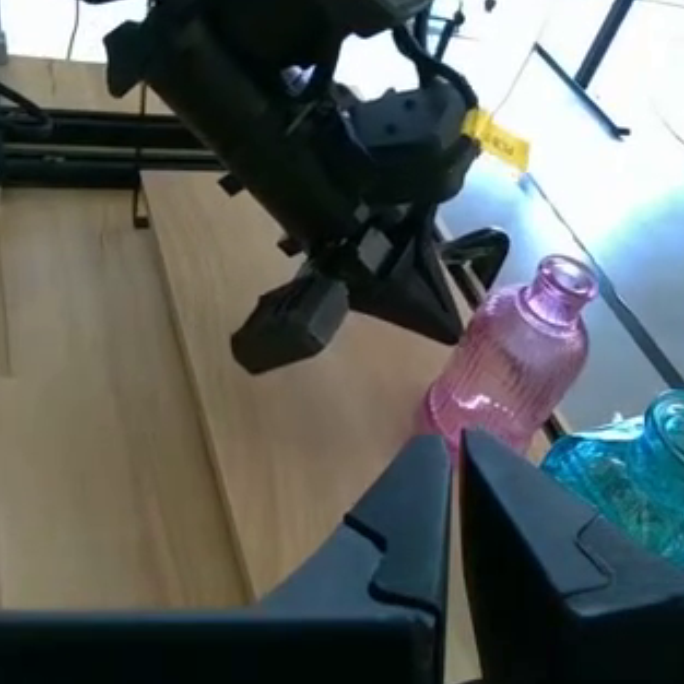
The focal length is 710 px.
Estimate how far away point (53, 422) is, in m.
0.391
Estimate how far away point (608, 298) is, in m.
2.235
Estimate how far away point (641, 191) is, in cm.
280.3
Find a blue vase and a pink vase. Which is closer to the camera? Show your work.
Blue vase: at (656, 468), depth ≈ 28.4 cm
Pink vase: at (505, 381), depth ≈ 35.0 cm
Depths: 28.4 < 35.0
Closer: blue vase
